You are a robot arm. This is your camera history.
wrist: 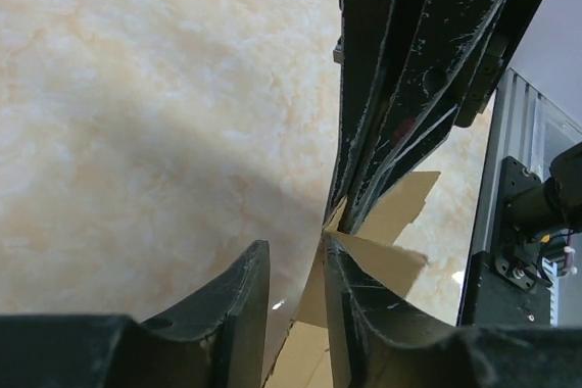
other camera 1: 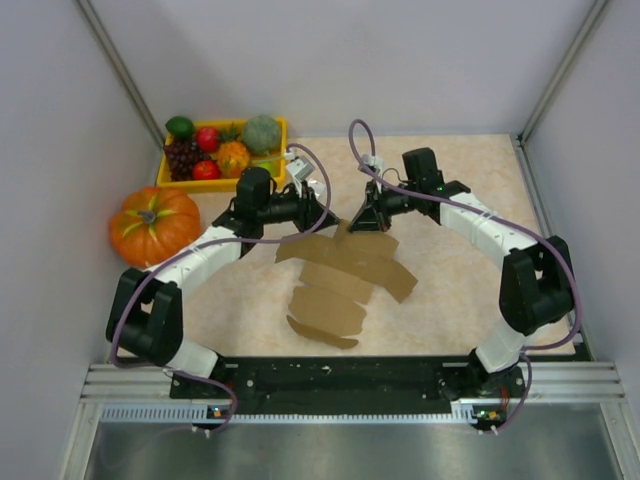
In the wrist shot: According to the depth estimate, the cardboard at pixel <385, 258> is 16 cm from the camera.
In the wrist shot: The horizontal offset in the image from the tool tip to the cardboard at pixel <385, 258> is 4 cm to the right.
